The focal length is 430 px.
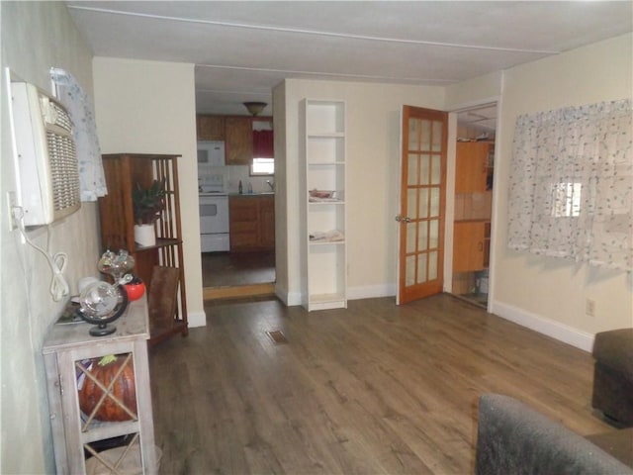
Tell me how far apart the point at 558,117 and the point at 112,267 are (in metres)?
3.44

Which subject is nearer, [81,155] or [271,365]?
[81,155]

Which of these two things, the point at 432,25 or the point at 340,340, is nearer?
the point at 432,25

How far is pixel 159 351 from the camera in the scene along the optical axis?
345 cm

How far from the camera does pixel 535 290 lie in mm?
3809

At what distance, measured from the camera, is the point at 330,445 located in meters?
2.25

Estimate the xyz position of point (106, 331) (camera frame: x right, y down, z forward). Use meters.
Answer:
(-0.84, 0.37, 1.71)

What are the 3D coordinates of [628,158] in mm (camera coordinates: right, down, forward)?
(2141, -539, 2951)

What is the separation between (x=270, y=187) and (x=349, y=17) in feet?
17.5

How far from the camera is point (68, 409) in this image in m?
1.65

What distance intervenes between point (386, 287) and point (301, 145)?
1897 millimetres

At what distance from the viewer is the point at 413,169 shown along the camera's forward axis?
4.67 meters

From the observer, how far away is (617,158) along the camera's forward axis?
9.89ft

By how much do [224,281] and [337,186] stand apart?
1849mm

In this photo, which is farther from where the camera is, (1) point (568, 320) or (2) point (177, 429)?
(1) point (568, 320)

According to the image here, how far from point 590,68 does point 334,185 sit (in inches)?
97.9

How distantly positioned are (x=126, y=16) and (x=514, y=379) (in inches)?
134

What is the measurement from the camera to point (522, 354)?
10.9ft

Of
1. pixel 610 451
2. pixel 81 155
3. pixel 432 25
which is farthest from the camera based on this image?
pixel 432 25

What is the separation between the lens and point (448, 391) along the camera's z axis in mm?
2799

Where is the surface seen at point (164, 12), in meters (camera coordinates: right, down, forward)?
(-0.89, -1.32, 2.52)

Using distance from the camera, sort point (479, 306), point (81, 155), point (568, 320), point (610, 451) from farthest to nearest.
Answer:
point (479, 306)
point (568, 320)
point (81, 155)
point (610, 451)

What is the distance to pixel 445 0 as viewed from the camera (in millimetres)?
2357
